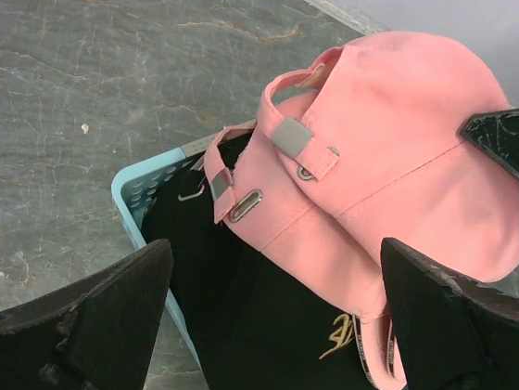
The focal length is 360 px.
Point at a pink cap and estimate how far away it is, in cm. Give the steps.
Position in the image: (358, 162)
Endpoints: (284, 75), (484, 280)
Size in pixels = √((484 - 284)² + (280 - 75)²) = 286 px
Actual size ≈ 16.7 cm
Depth = focal length · actual size / size in pixels = 360 · 16.7 / 286 = 21.0 cm
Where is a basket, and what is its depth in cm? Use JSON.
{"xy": [137, 182], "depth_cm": 27.9}
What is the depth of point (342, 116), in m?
0.20
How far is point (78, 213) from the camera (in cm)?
32.6
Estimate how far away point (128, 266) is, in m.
0.11
